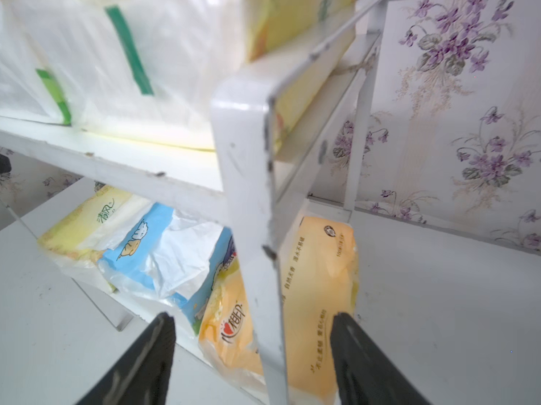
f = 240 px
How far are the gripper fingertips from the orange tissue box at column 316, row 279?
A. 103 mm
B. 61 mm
A
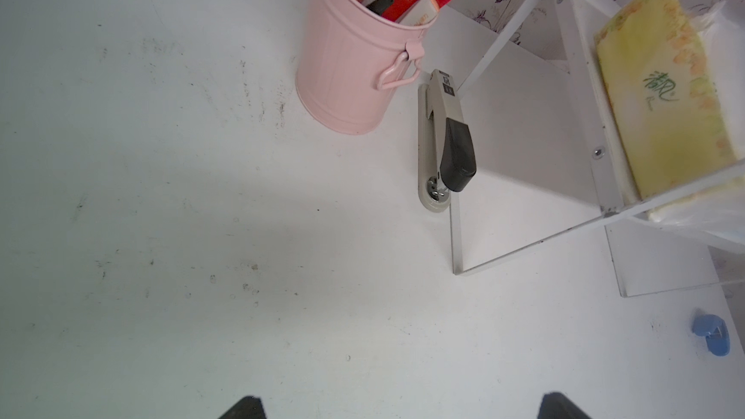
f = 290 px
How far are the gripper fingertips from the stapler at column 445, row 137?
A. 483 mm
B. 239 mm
B
